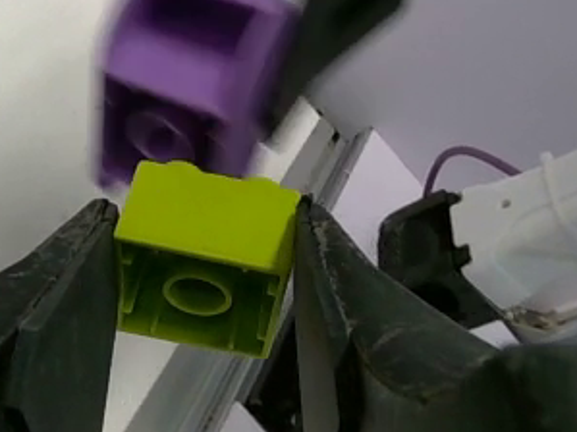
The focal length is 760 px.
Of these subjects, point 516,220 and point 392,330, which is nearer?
point 392,330

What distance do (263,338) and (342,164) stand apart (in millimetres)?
591

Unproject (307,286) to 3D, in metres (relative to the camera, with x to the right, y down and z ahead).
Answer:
(0.003, 0.010, 0.111)

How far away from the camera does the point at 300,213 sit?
13.6 cm

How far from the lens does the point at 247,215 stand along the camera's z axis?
14.0 cm

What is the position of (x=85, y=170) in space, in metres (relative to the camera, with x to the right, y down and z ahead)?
(-0.130, -0.029, 0.479)

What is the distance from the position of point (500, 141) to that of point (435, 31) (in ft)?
0.434

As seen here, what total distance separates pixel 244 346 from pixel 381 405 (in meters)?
0.106

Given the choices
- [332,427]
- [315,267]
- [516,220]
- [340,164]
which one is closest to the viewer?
[332,427]

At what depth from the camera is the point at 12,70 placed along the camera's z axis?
1.530 feet

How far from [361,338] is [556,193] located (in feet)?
1.300

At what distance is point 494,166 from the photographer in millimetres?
779

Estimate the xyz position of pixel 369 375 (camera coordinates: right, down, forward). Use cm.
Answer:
(0.7, 1.4, 6.9)

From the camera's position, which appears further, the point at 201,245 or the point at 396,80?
the point at 396,80

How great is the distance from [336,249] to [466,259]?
37.1 centimetres

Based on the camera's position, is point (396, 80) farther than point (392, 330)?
Yes

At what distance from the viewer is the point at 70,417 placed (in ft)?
0.319

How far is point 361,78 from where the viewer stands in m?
0.771

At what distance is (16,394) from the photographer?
73mm

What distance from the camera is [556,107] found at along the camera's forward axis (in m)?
0.732

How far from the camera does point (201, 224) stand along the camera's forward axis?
0.456ft

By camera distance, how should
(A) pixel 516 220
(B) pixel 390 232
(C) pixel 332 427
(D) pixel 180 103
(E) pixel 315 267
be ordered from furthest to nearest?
(B) pixel 390 232
(A) pixel 516 220
(D) pixel 180 103
(E) pixel 315 267
(C) pixel 332 427
